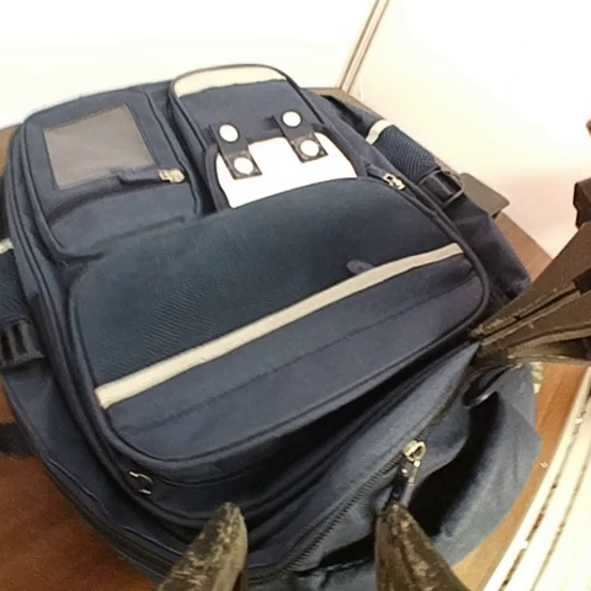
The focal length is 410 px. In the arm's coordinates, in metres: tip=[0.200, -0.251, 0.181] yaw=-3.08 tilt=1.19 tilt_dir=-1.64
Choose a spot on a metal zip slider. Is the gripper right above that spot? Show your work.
Metal zip slider: at (415, 450)
Where the gripper would land: (255, 554)
Error right in the image ≈ 0.056 m
Error up in the image ≈ 0.041 m
Image right, in the arm's axes = (cos(yaw), sin(yaw)) = (cos(-3.08), sin(-3.08)) = (-0.998, -0.062)
Image up, in the arm's axes = (-sin(yaw), cos(yaw)) = (0.062, -0.998)
Move = error right × image right + error up × image up = 0.056 × (-0.998, -0.062) + 0.041 × (0.062, -0.998) = (-0.053, -0.044) m
Target = tip + move = (0.200, -0.251) + (-0.053, -0.044) = (0.147, -0.295) m
Distance to move = √((-0.053)² + (-0.044)²) = 0.069 m
Lined up (within 0.02 m)? 0.069 ≥ 0.02, so no
